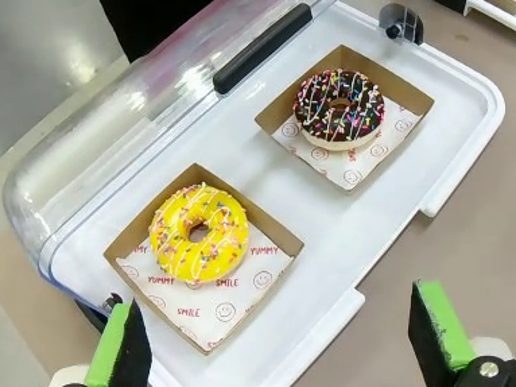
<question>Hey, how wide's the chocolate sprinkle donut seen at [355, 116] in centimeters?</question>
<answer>9.1 cm</answer>
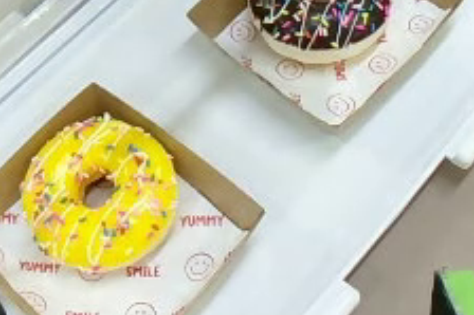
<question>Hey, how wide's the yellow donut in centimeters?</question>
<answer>9.0 cm</answer>
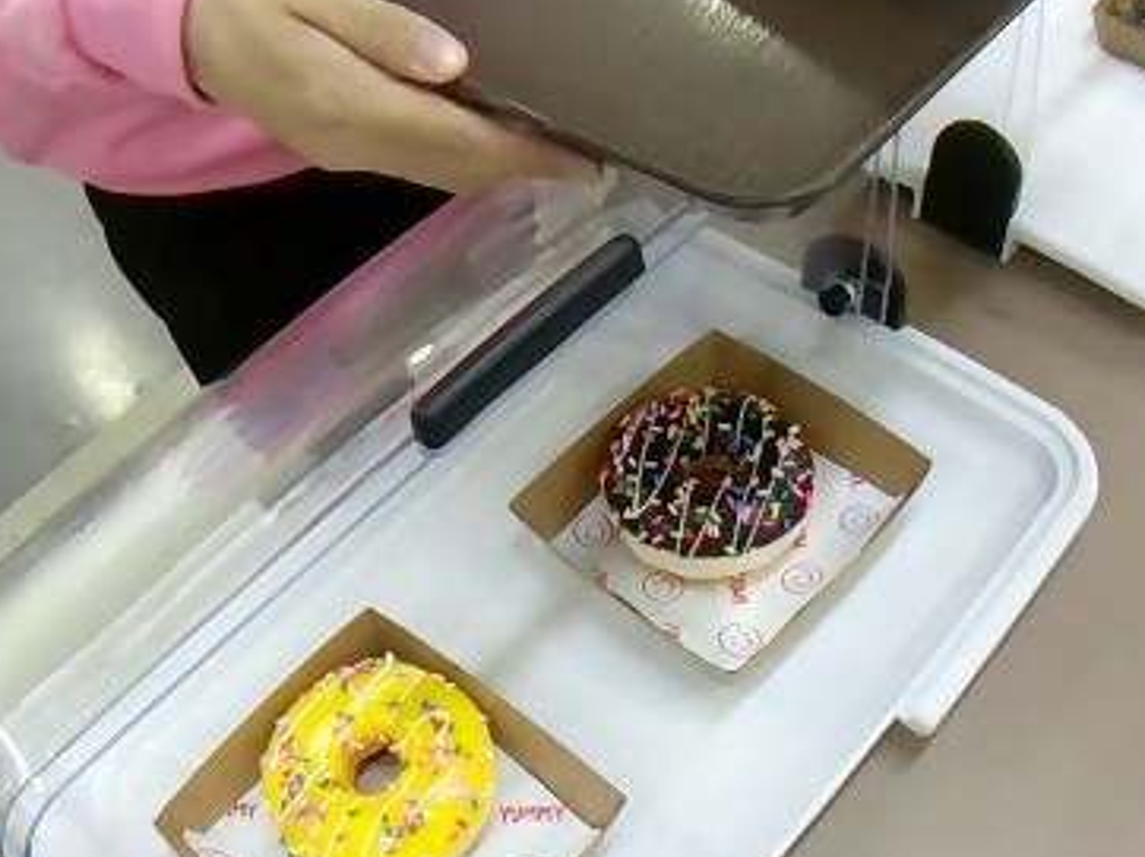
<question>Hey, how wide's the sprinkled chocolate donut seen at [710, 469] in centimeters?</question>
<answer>9.0 cm</answer>
